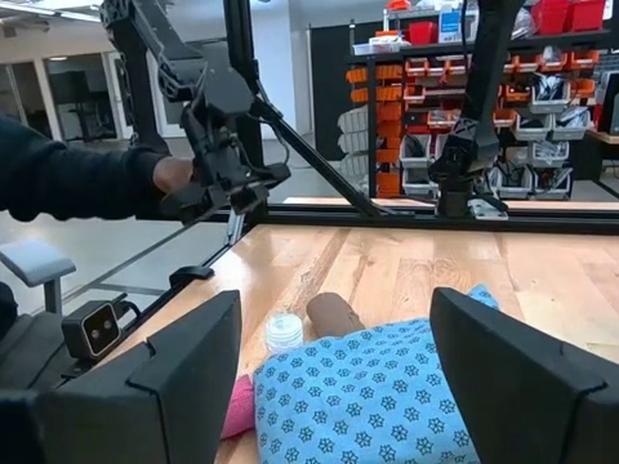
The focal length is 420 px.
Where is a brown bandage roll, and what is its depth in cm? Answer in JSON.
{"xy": [334, 320], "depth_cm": 40.6}
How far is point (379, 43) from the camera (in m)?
2.434
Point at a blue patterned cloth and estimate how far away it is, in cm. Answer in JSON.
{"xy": [357, 405], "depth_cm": 27.1}
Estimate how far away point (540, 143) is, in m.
2.004
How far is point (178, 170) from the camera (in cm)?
51.3
